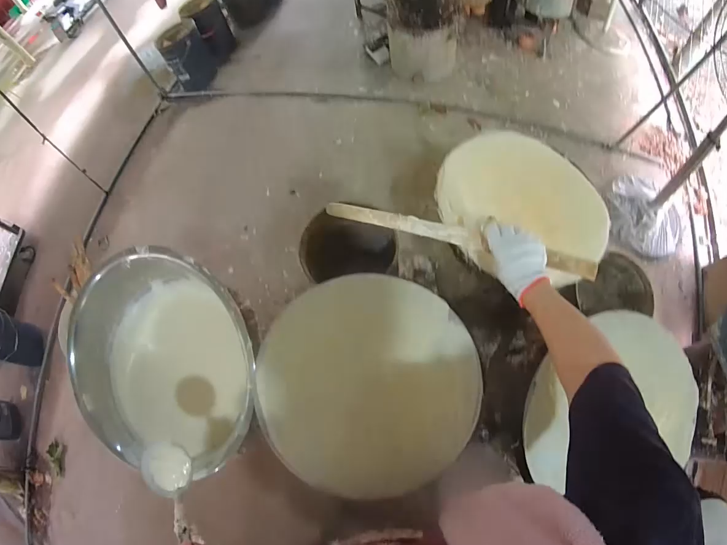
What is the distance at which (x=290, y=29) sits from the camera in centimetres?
217.5

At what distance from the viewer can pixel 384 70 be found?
193.8 centimetres

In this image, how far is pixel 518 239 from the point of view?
0.57 m

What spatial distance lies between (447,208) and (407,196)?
0.95m

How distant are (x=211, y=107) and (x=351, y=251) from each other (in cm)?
136.8

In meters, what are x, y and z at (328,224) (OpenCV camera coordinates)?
(-0.125, -0.173, 1.355)

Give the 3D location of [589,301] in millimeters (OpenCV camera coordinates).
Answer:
(908, 114, 1321)

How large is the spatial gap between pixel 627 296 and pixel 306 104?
1.78 meters

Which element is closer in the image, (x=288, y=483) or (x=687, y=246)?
(x=288, y=483)

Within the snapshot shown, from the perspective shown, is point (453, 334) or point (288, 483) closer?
point (453, 334)

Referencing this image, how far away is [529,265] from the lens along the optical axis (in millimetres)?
558

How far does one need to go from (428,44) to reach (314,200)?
96.9 cm

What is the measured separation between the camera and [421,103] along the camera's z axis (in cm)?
180.0

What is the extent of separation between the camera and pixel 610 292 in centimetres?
116.7

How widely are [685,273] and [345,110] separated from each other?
1922 millimetres

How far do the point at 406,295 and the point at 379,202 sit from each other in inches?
42.74

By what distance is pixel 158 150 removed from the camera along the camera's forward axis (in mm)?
1866

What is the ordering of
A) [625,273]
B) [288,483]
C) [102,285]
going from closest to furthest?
[102,285], [625,273], [288,483]

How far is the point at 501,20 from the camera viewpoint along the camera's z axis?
76.91 inches

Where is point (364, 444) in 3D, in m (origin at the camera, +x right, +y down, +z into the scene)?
(0.001, 0.284, 0.579)

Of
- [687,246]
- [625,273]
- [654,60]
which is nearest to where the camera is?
[625,273]

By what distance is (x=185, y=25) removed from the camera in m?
1.70
